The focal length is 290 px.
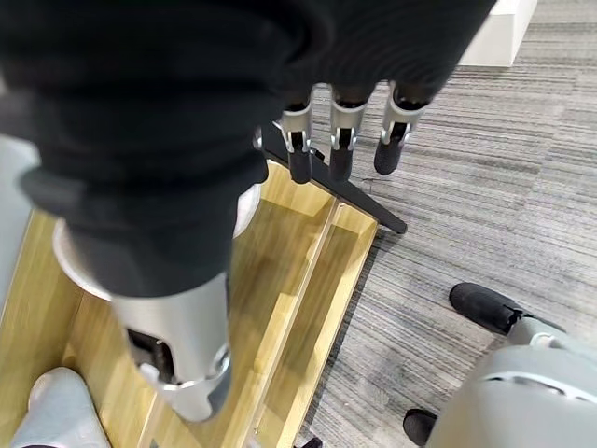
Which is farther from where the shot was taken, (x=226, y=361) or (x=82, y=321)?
(x=82, y=321)

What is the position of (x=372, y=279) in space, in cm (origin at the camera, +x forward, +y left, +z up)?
(65.1, -19.4, -9.2)

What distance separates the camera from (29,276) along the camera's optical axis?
12.76 inches

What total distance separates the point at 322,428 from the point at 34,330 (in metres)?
0.586

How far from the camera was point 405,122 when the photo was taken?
0.494ft

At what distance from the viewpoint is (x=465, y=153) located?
0.584 meters

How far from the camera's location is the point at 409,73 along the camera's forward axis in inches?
2.76

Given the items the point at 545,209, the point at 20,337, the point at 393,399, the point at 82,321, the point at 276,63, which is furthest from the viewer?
the point at 393,399

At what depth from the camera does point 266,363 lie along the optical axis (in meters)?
0.432

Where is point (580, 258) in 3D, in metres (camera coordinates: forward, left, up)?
(0.468, -0.477, -0.032)

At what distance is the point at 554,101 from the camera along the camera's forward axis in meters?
0.515

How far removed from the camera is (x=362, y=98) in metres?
0.132

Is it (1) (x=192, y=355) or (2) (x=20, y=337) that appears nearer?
(1) (x=192, y=355)

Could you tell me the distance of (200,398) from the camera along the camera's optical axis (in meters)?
0.072

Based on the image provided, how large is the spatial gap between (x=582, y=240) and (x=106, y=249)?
66.5 cm

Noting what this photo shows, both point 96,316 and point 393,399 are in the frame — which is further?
point 393,399

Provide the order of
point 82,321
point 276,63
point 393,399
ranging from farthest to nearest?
point 393,399 → point 82,321 → point 276,63

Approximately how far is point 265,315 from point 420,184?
1.429 feet

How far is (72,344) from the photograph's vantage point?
387mm

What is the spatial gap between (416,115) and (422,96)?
0.027 m

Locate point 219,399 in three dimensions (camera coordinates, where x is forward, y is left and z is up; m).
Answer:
(0.079, 0.018, -0.044)

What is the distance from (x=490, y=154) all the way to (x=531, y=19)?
27.7 cm

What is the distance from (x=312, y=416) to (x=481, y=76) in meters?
0.818
